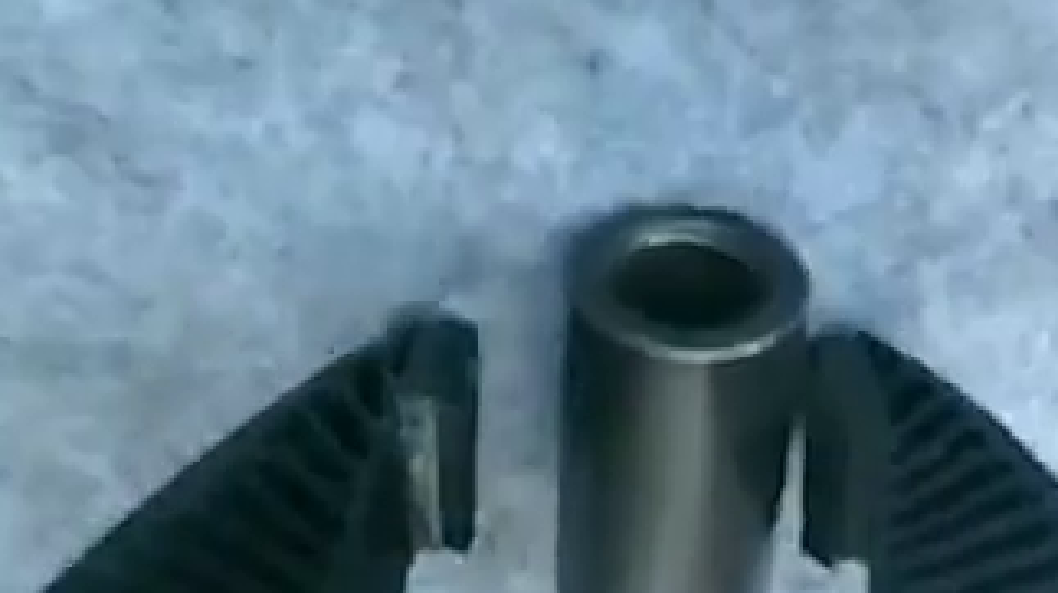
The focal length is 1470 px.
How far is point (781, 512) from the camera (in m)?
0.129
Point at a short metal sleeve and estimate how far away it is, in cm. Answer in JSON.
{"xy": [679, 453], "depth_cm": 10.8}
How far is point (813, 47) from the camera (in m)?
0.113
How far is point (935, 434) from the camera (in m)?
0.106
